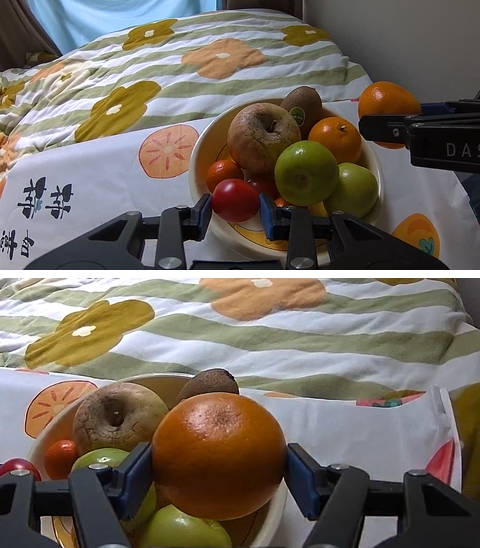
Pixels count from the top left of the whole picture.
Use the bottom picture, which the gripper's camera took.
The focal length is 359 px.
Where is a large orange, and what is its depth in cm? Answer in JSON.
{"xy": [219, 454], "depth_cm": 11.8}
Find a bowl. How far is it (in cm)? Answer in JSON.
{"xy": [272, 514], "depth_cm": 20.2}
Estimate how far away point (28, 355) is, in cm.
72.0
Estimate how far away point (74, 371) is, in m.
0.627
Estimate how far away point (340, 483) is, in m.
0.087
